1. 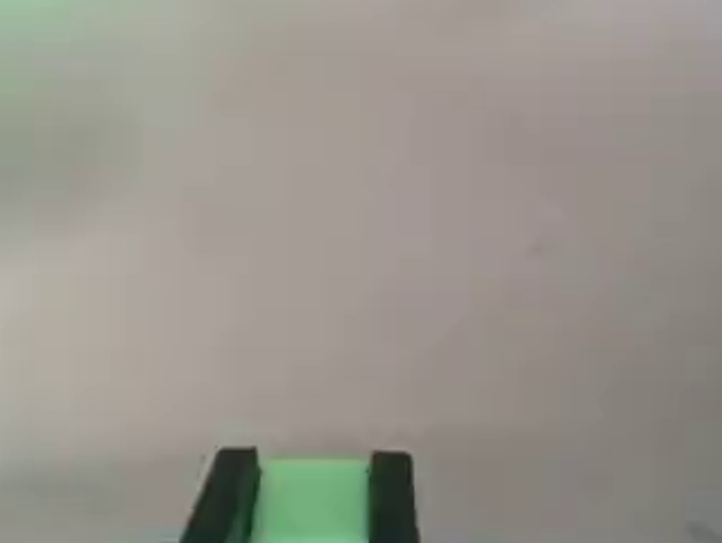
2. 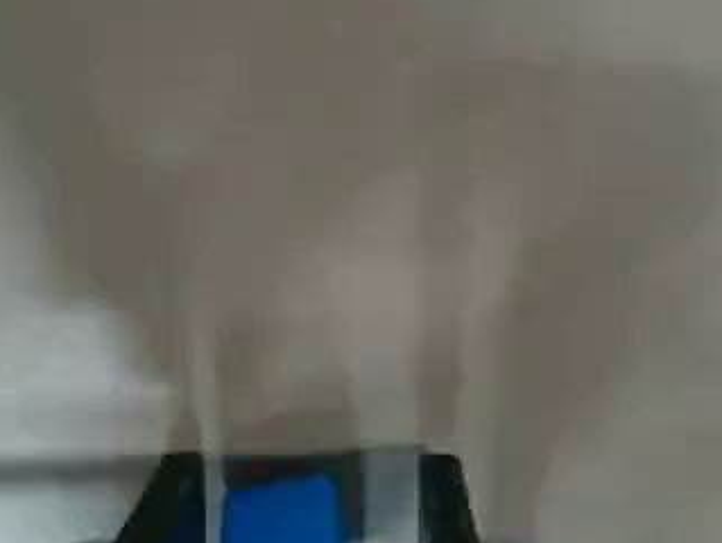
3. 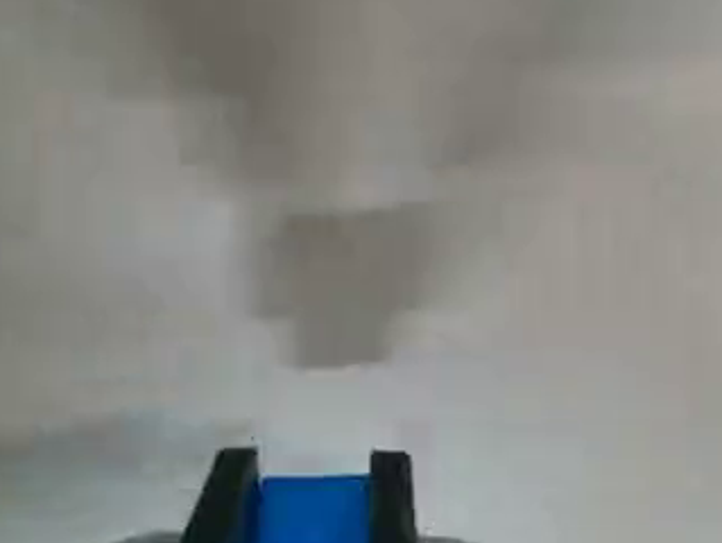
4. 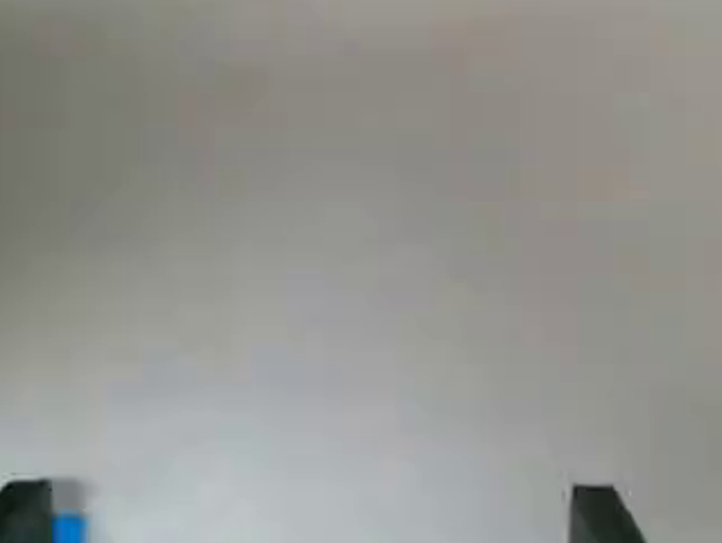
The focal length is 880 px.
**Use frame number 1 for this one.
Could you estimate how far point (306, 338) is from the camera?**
Approximately 30.7 cm.

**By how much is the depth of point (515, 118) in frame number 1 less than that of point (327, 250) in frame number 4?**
7.3 cm.

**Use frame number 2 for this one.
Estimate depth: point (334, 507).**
Approximately 14.0 cm.

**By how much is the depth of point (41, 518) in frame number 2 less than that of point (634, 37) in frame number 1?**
5.6 cm.

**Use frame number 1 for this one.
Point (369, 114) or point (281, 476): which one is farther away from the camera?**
Point (369, 114).

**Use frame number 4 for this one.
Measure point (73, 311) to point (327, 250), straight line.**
Approximately 9.3 cm.

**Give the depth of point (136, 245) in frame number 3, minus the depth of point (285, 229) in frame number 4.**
-14.2 cm.

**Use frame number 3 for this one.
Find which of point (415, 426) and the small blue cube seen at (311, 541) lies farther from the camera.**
Point (415, 426).

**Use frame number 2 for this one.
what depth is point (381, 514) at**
Approximately 16.1 cm.

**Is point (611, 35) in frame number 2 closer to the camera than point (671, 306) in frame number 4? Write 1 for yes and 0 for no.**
1

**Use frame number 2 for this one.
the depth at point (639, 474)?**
Approximately 16.4 cm.

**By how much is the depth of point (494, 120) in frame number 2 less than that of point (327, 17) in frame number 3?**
2.2 cm.

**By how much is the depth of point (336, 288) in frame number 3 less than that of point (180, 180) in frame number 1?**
15.2 cm.

